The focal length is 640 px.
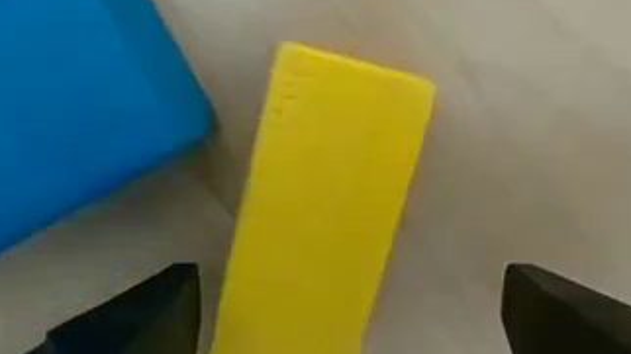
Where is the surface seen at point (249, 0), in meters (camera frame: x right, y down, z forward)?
(-0.012, -0.031, 0.111)

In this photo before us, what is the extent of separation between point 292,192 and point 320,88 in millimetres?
17

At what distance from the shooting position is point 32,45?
0.277 feet

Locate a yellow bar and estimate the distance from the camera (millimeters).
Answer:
[312, 263], 103 millimeters

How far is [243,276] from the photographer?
0.103 metres

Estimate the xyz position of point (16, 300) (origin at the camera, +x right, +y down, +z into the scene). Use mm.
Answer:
(-59, 24, 123)

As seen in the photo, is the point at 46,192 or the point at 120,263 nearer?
the point at 46,192

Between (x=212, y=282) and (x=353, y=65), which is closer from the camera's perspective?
(x=353, y=65)

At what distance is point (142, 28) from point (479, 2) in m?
0.057

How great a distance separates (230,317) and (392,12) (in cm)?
5.9

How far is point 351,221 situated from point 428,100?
0.023 m

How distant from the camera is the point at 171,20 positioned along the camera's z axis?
112mm

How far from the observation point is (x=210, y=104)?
0.108 meters

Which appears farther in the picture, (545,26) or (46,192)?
(545,26)

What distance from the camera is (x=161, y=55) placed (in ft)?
0.320

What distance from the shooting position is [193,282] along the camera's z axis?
0.098 meters

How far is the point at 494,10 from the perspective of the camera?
11.1 centimetres

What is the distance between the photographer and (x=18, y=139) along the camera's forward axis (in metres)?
0.087
